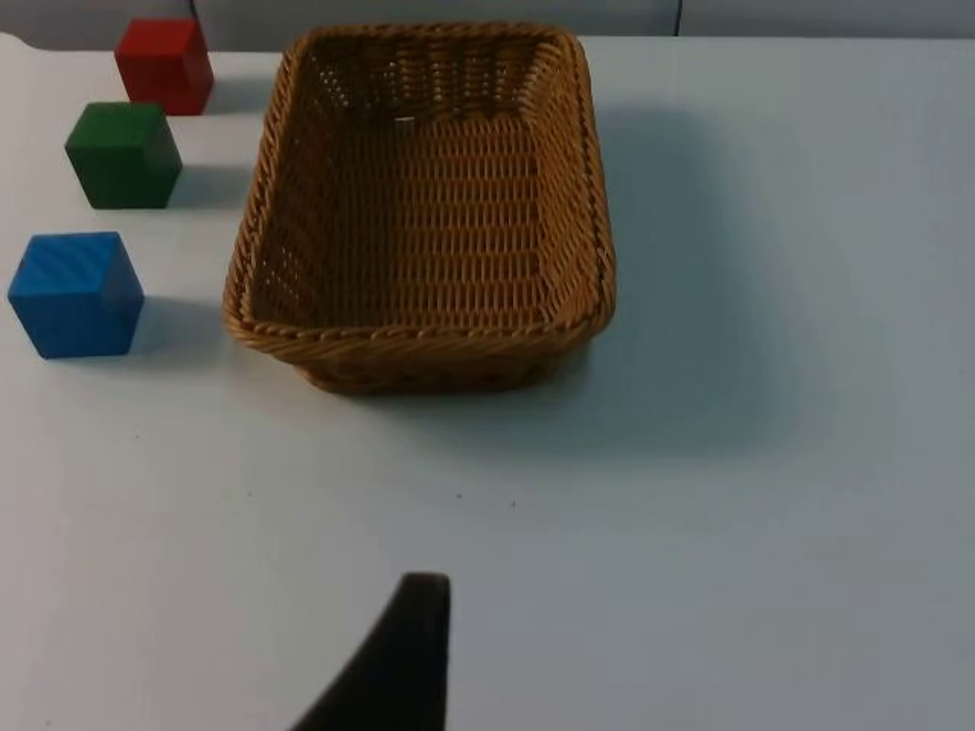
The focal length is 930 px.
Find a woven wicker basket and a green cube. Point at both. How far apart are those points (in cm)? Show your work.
Woven wicker basket: at (424, 247), depth: about 57.4 cm
Green cube: at (124, 153), depth: about 58.5 cm
Gap across the image: about 19.7 cm
Depth gap = 58.5 - 57.4 = 1.1 cm
Distance = sqrt(gap across the image^2 + depth gap^2) = sqrt(19.7^2 + 1.1^2) = 19.7 cm
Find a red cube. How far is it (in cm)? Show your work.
Position in the image: (160, 54)
Edges: (119, 67), (210, 67)
Apparent span = 210 - 119 = 91 px
Physical span: about 6.6 cm
Distance from the camera = focal length * physical span / apparent span = 930 * 6.6 / 91 = 67.5 cm
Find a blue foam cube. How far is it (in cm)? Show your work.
Position in the image: (76, 290)
Edges: (73, 235), (77, 357)
Apparent span = sqrt((77 - 73)^2 + (357 - 235)^2) = 122 px
Physical span: about 6.8 cm
Distance from the camera = focal length * physical span / apparent span = 930 * 6.8 / 122 = 51.8 cm
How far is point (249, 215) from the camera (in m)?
0.51
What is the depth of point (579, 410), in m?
0.50
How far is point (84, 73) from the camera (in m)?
0.73
